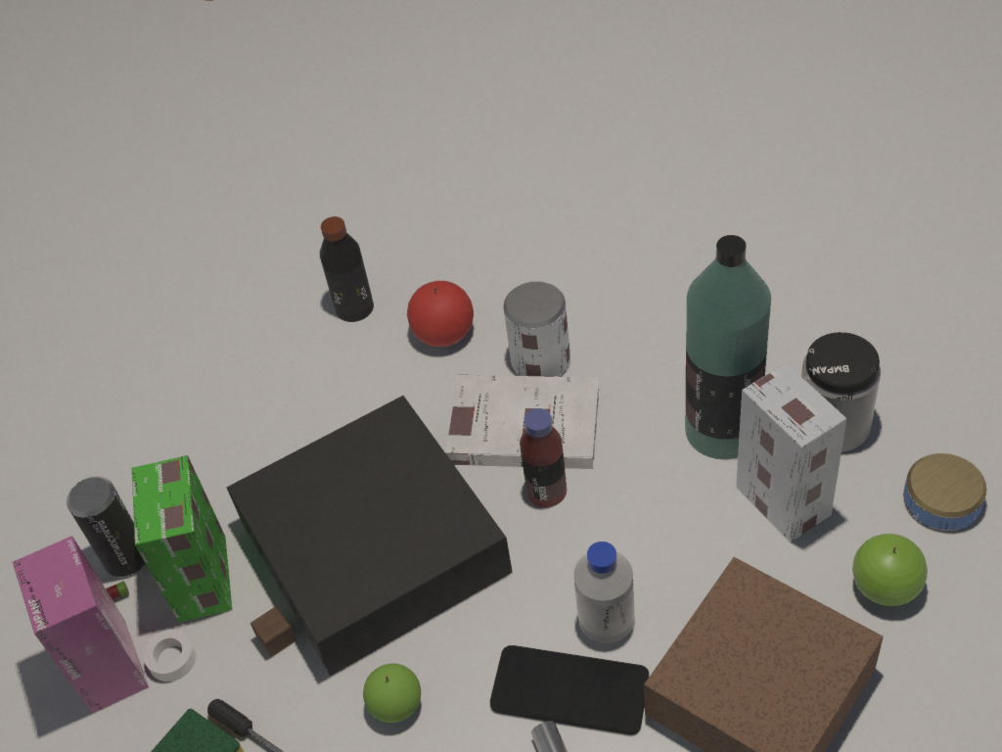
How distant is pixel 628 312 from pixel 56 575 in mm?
768

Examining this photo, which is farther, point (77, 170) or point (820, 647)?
point (77, 170)

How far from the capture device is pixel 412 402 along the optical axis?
171.8 cm

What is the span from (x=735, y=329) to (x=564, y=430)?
0.932 ft

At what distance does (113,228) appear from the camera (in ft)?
6.445

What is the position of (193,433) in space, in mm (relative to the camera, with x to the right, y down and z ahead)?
(-379, 70, 1721)

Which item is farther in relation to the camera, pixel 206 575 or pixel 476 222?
pixel 476 222

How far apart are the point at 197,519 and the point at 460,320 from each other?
0.431 meters

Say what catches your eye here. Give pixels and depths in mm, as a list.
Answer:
- block (273, 632): 1499 mm
- box (181, 539): 1437 mm

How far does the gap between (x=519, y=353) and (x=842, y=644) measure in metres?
0.524

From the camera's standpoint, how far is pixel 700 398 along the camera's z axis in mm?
1551

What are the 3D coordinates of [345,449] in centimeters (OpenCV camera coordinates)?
(-17.6, 8.4, 159.0)

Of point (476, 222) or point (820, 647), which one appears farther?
point (476, 222)

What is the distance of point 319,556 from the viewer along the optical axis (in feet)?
4.935

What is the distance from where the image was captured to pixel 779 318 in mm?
1746

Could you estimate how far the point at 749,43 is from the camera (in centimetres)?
208.3

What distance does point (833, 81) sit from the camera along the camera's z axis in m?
2.012

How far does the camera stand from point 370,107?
6.808ft
